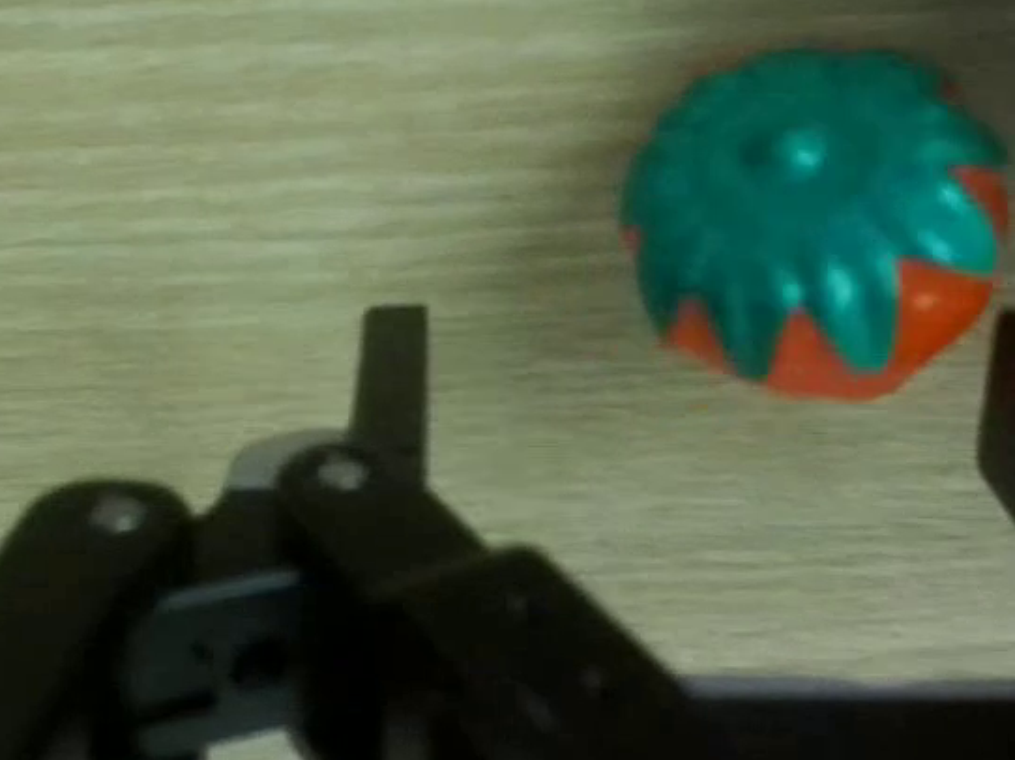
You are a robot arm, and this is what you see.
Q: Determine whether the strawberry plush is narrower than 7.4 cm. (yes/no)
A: Yes.
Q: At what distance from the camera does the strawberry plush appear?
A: Around 16.5 cm.
